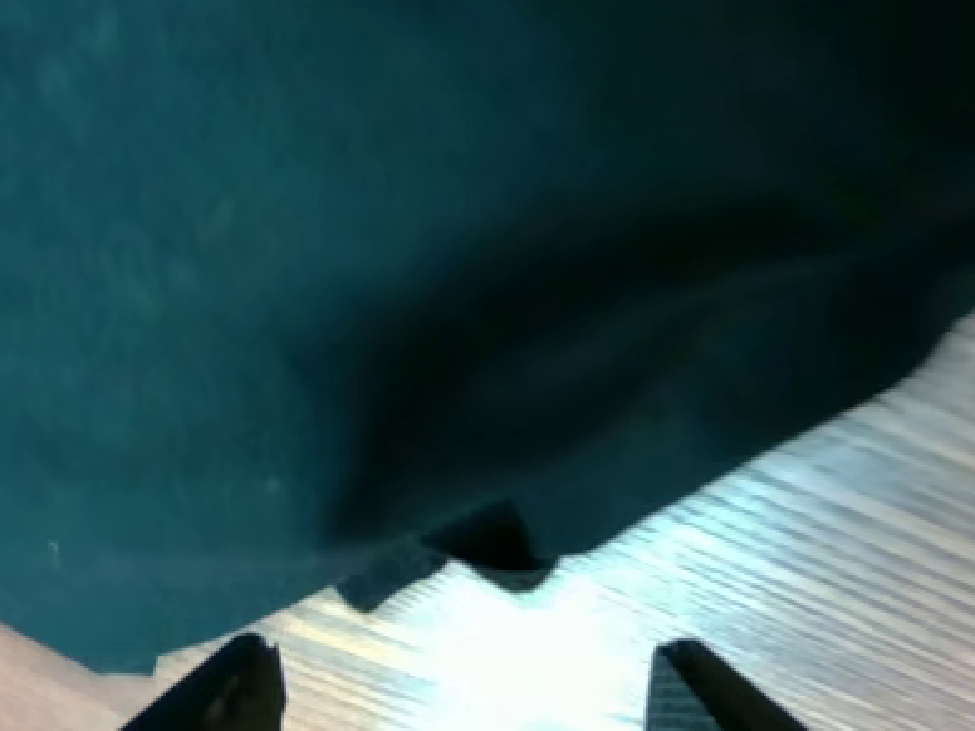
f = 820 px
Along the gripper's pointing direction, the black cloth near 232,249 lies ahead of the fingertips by 7.2 centimetres.
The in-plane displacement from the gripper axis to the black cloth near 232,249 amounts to 4.2 centimetres left and 3.1 centimetres up.
